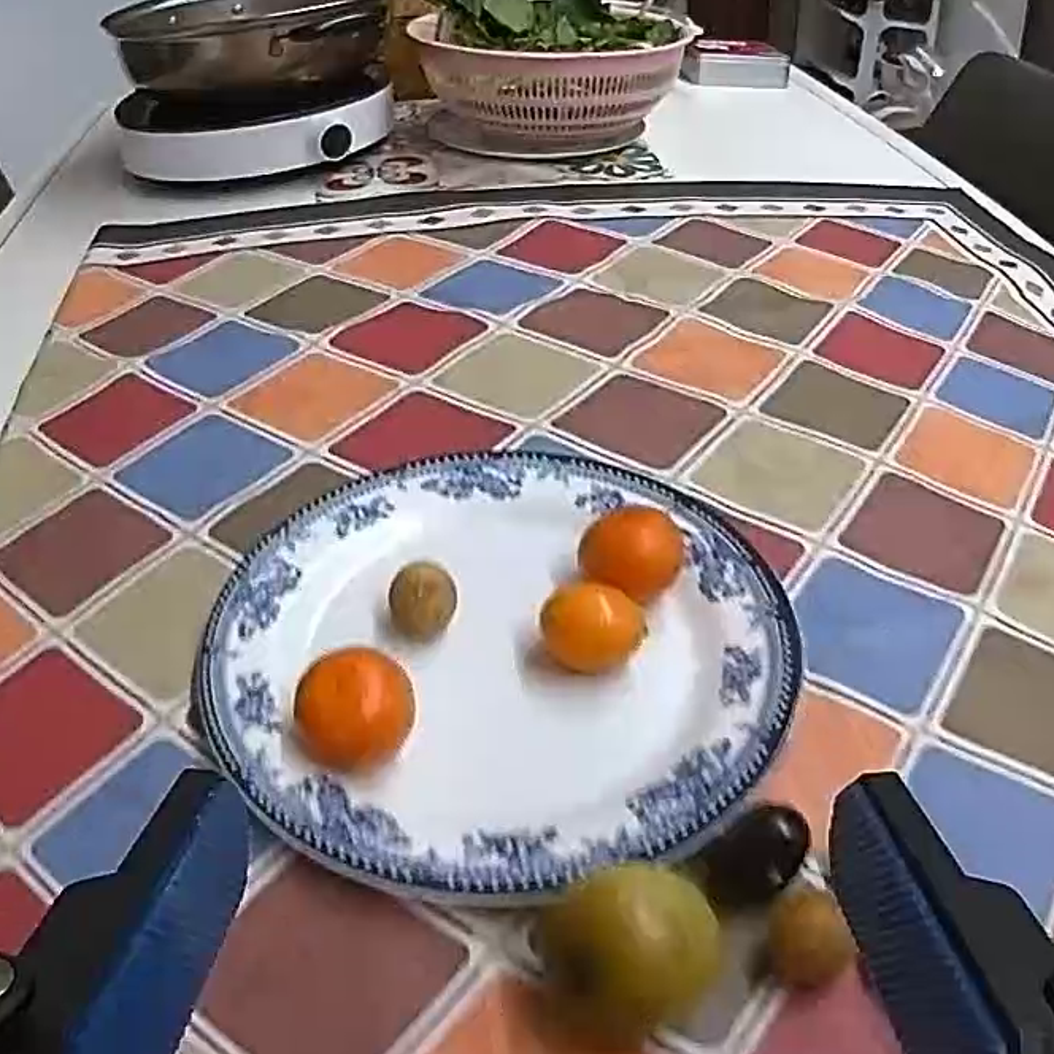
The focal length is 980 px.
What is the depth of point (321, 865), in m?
0.292
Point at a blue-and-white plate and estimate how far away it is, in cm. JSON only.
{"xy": [527, 775], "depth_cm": 31.7}
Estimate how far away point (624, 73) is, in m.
0.708
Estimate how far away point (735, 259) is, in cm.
63.6
